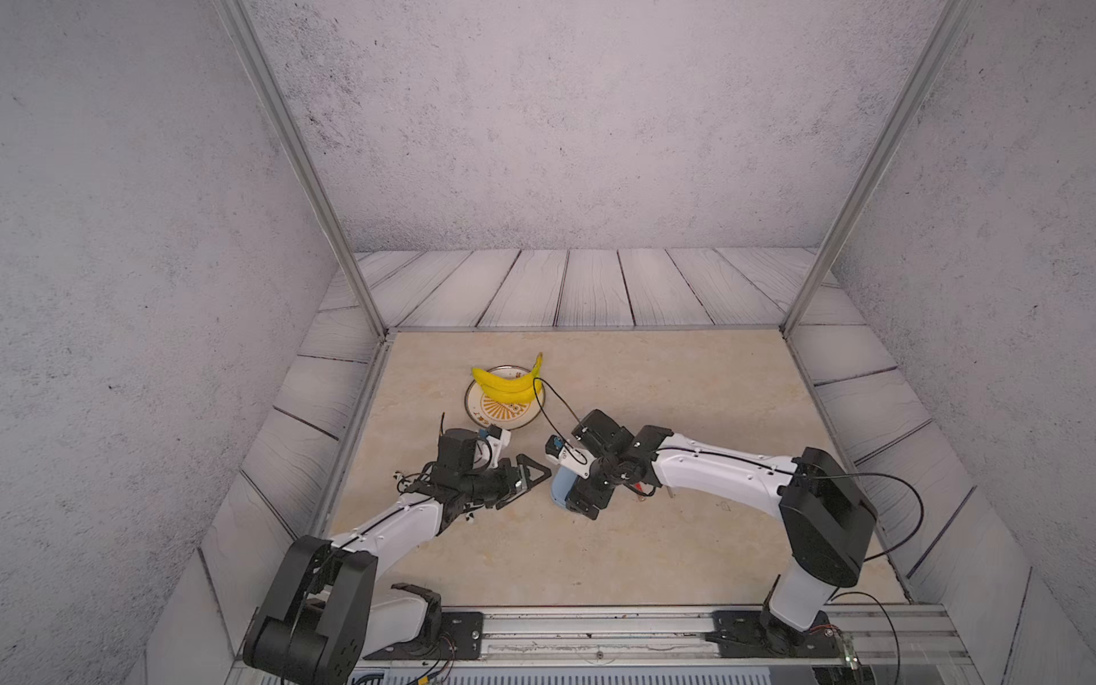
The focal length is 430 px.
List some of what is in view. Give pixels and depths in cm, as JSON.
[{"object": "aluminium front rail", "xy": [564, 638], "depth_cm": 75.6}, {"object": "yellow banana bunch", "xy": [520, 390], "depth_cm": 104.1}, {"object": "round patterned plate", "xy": [486, 409], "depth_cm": 105.5}]
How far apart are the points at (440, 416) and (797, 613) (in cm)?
79.7
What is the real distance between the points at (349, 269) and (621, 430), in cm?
81.4
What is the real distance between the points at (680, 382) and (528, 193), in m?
0.596
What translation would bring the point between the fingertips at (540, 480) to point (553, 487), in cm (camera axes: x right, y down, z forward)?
2.7, 1.2, -0.5
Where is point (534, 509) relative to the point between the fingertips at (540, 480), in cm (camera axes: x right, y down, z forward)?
-1.5, 7.4, 4.9
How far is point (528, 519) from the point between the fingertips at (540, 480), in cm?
9.7
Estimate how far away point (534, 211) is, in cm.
100.5
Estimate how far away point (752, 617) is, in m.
0.757
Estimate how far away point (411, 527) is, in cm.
55.9
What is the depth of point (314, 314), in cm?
96.6
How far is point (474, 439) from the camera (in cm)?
72.6
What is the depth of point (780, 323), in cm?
125.9
